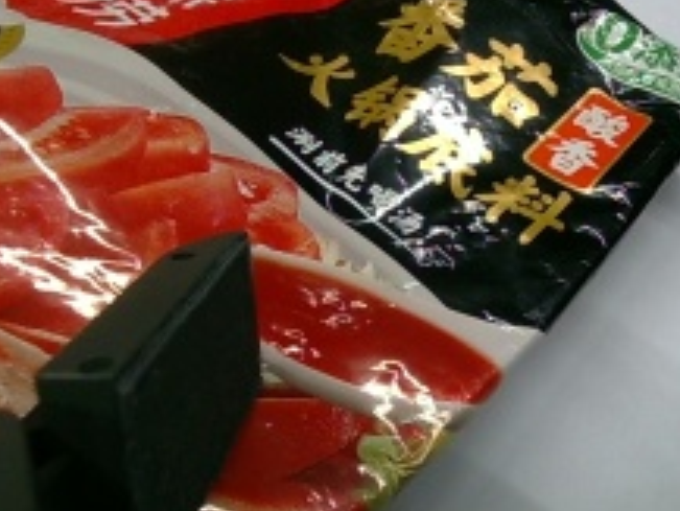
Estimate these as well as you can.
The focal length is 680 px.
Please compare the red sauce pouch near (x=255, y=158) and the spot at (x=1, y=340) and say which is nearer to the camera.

spot at (x=1, y=340)

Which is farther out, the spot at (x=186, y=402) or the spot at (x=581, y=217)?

spot at (x=581, y=217)

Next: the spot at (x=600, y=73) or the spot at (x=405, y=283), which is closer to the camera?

spot at (x=405, y=283)

